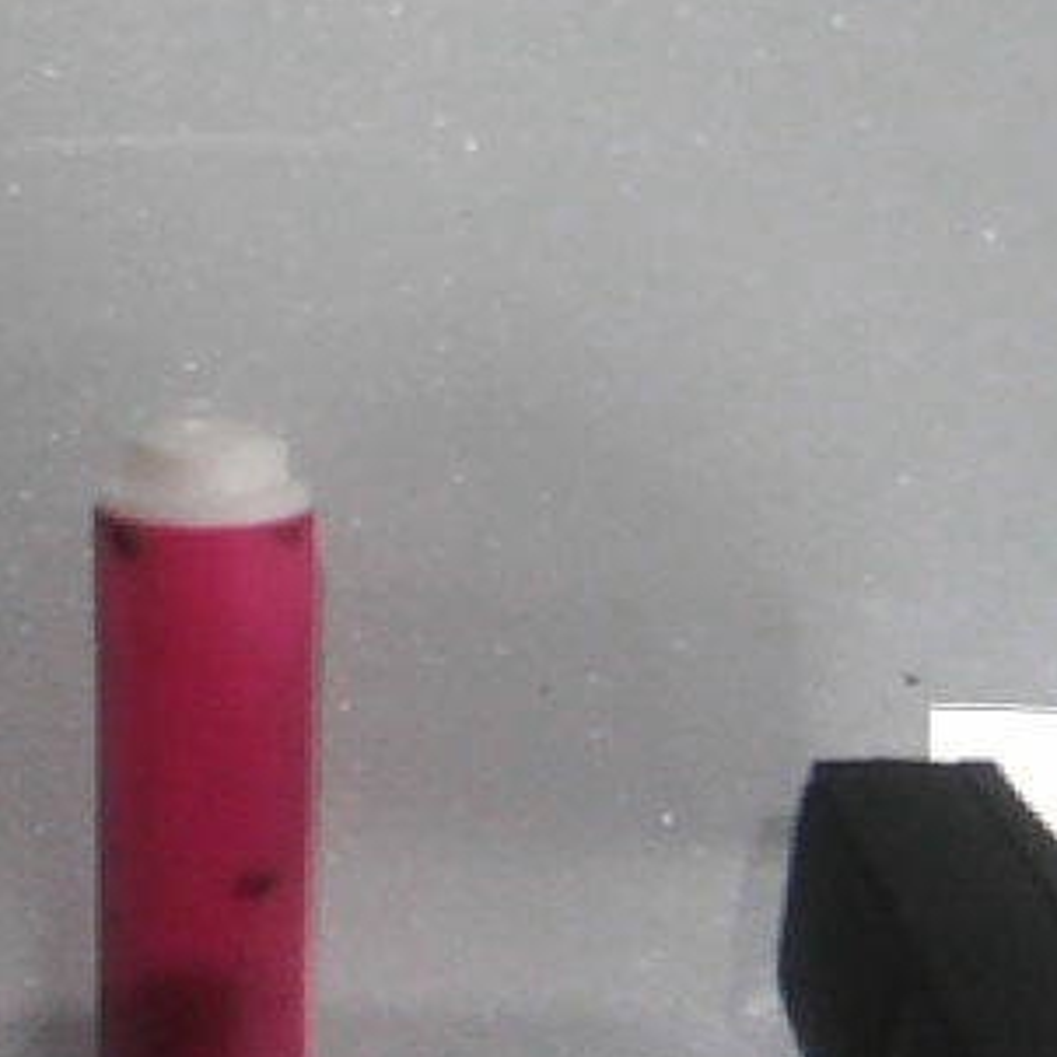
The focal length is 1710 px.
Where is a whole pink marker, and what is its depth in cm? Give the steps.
Pixel: (208, 579)
Edge pixels: (103, 899), (309, 899)
Apparent size = 309 - 103 = 206 px
Physical size: about 1.5 cm
Depth = focal length * physical size / apparent size = 1710 * 1.5 / 206 = 12.5 cm
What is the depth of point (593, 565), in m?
0.13
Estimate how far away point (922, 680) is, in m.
0.14
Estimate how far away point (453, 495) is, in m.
0.13
